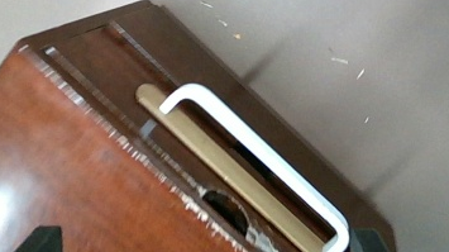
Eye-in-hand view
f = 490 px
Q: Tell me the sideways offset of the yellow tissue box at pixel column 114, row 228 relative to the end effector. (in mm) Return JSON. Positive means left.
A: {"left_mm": null}
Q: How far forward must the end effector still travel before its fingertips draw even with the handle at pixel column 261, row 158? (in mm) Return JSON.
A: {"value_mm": 172}
